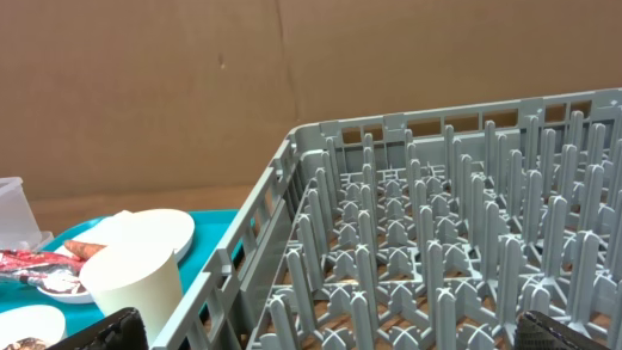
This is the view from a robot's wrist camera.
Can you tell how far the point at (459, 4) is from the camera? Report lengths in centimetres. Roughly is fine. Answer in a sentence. The camera is separated from the point at (459, 4) by 51 centimetres.
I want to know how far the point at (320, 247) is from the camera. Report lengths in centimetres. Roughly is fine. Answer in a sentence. In this image, the depth of the point at (320, 247) is roughly 42 centimetres.
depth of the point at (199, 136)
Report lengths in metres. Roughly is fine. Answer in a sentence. Seen from the camera, the point at (199, 136) lies at a depth of 0.66 metres.
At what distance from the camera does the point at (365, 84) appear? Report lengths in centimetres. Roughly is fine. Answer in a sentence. The z-distance from the camera to the point at (365, 84) is 57 centimetres.
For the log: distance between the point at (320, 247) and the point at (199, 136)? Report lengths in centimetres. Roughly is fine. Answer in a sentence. Taking depth into account, the point at (320, 247) and the point at (199, 136) are 35 centimetres apart.
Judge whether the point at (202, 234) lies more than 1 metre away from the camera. no
